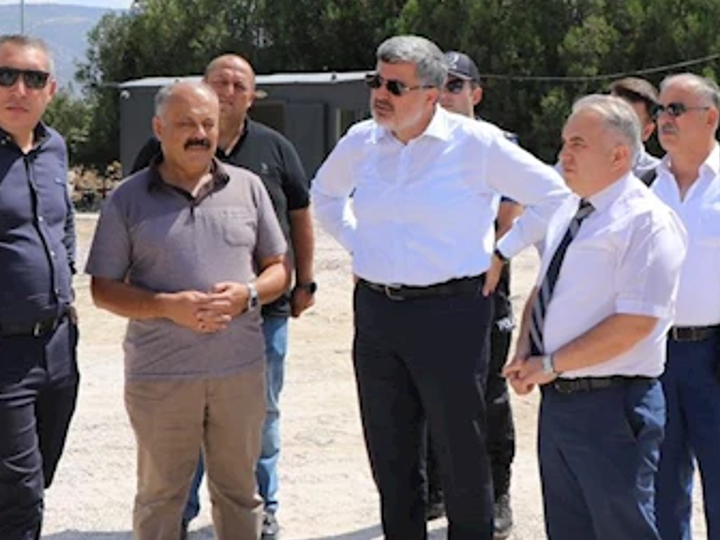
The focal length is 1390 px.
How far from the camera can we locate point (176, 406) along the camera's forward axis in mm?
4658

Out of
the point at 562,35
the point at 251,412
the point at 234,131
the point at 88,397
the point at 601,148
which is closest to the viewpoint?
the point at 601,148

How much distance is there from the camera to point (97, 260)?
467 cm

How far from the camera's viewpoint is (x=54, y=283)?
14.5 ft

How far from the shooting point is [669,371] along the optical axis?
191 inches

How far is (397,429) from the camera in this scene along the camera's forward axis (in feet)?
16.6

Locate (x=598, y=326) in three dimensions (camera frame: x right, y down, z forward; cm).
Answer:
(69, 16, 396)

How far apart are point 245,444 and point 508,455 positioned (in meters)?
1.52

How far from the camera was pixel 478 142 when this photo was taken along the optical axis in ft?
16.5

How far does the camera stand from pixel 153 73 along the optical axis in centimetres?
3098

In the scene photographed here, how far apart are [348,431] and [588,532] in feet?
12.5

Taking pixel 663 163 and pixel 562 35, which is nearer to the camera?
pixel 663 163

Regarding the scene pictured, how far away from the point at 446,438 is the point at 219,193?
117 cm

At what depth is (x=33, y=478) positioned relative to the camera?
434 cm

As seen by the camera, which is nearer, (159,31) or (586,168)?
(586,168)

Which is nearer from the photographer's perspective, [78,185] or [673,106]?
[673,106]

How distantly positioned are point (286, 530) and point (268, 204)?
6.03ft

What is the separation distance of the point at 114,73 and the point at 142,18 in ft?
4.83

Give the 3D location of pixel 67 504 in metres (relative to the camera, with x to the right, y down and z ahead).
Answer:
(-1.37, 1.10, 6.60)

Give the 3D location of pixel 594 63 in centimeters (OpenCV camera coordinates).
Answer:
(462, -408, 2712)

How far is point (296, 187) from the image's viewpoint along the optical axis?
233 inches

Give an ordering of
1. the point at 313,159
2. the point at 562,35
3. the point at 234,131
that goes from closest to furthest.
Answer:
1. the point at 234,131
2. the point at 313,159
3. the point at 562,35

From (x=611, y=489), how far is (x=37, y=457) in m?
1.78
